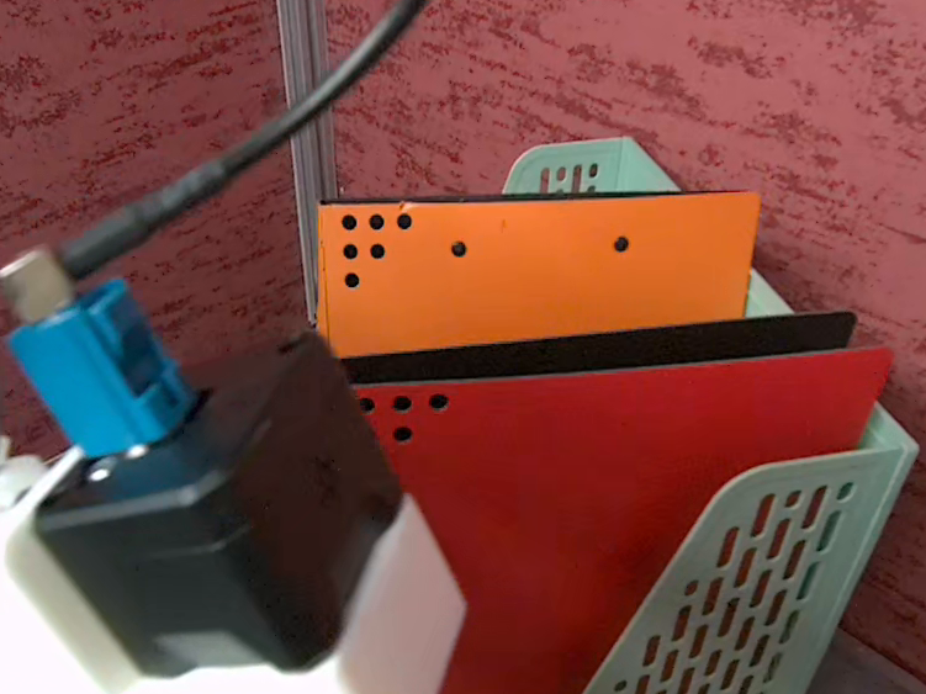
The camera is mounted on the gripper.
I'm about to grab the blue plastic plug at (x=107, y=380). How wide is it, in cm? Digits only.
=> 1.4
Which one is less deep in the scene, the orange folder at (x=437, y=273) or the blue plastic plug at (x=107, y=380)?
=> blue plastic plug
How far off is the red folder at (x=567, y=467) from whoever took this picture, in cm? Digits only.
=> 35.6
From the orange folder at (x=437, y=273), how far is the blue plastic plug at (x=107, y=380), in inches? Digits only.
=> 14.7
